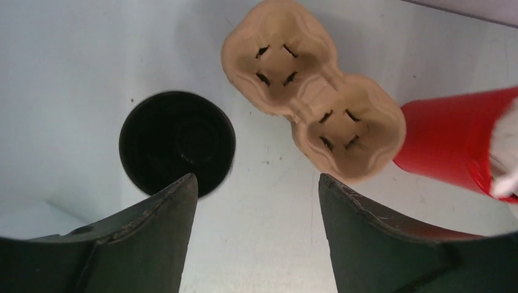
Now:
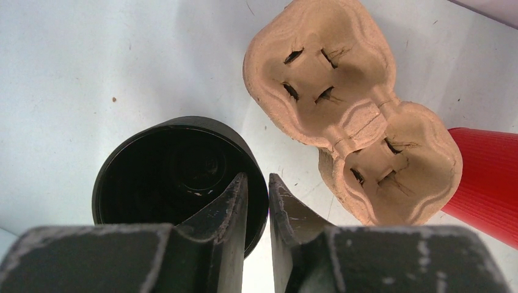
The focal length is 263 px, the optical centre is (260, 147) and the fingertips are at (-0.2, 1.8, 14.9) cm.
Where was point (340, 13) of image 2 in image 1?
[288, 14]
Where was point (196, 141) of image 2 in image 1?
[193, 121]
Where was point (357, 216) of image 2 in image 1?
[321, 168]
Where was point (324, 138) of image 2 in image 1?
[286, 107]
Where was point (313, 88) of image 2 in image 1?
[280, 75]
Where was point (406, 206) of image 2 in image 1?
[364, 159]
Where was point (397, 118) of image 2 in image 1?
[346, 88]
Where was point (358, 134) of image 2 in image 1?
[313, 102]
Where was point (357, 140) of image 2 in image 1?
[312, 106]
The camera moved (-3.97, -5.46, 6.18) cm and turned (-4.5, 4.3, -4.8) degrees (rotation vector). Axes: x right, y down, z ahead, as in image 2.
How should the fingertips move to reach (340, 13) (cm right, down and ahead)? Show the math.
In image 1: (288, 14)
Lens distortion: small
Corrected for the turn = (288, 14) rotated by (4.5, -4.3, 4.8) degrees = (281, -10)
Parallax in x = 281 - 340 = -59 px
Pixels from centre = 281 - 260 = 21 px
Depth = (focal length * move right - pixels from centre * move ahead) / parallax = (263 * (-3.97) - 21 * 6.18) / (-59) = (-1044.11 - 129.78) / (-59) = -1173.89 / (-59) = 19.9 cm
Right of the camera = (x - centre x) * depth / focal length = (340 - 260) * 19.9 / 263 = 6.1 cm
Down from the camera = (y - centre y) * depth / focal length = (13 - 147) * 19.9 / 263 = -10.1 cm
From the fingertips = (right, down, depth) - fingertips = (6.1, -10.1, 19.9) - (-0.2, 1.8, 14.9) = (6.3, -11.9, 5.0) cm
Between the fingers? no
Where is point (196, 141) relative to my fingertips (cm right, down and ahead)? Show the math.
In image 1: (193, 121)
Lens distortion: small
Corrected for the turn = (193, 121) rotated by (4.5, -4.3, 4.8) degrees = (174, 93)
Parallax in y = 93 - 141 = -48 px
Pixels from centre = 93 - 147 = -54 px
Depth = (focal length * move down - pixels from centre * move ahead) / parallax = (263 * (-5.46) - (-54) * 6.18) / (-48) = (-1435.98 - (-333.72)) / (-48) = -1102.26 / (-48) = 23.0 cm
Right of the camera = (x - centre x) * depth / focal length = (196 - 260) * 23.0 / 263 = -5.6 cm
Down from the camera = (y - centre y) * depth / focal length = (141 - 147) * 23.0 / 263 = -0.5 cm
From the fingertips = (right, down, depth) - fingertips = (-5.6, -0.5, 23.0) - (-0.2, 1.8, 14.9) = (-5.4, -2.3, 8.1) cm
Between the fingers? no
